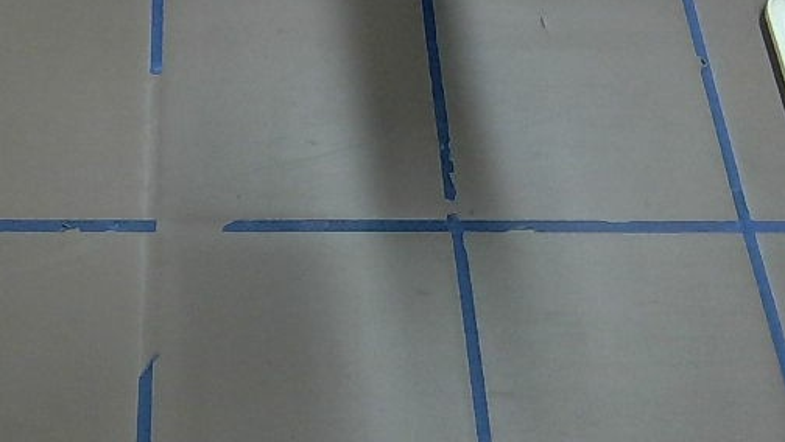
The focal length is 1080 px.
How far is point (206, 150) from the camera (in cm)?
88.4
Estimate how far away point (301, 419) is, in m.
0.785
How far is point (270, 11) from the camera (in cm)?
94.9
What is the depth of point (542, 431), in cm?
79.2
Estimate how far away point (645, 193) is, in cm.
88.2
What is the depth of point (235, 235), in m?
0.852
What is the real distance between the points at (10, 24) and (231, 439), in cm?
39.4
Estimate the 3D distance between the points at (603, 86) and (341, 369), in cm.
34.4
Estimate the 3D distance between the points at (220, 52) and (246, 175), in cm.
11.9
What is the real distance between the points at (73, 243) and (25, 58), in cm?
17.2
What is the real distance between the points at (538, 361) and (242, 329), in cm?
22.4
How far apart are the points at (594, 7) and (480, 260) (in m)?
0.274
